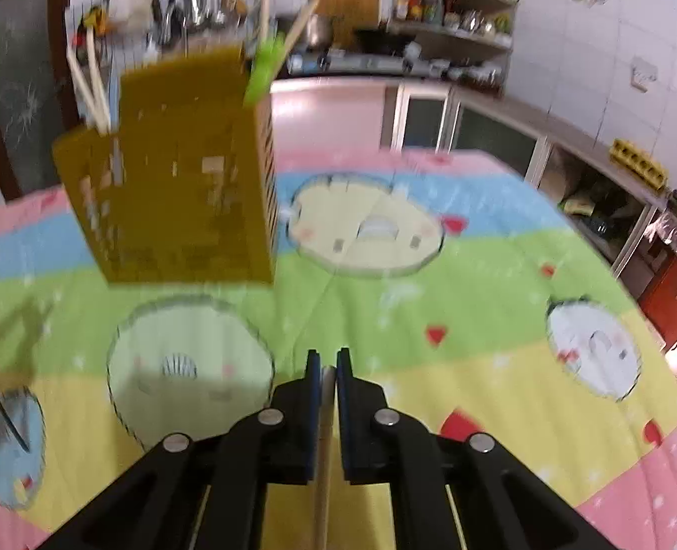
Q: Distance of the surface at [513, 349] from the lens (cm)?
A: 17.5 cm.
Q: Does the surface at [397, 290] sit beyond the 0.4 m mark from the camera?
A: No.
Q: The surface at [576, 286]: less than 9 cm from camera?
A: No.
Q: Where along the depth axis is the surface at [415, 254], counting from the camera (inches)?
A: 9.4 in.
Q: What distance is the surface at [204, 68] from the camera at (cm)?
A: 17.4 cm.
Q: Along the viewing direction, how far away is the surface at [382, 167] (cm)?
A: 34.8 cm.
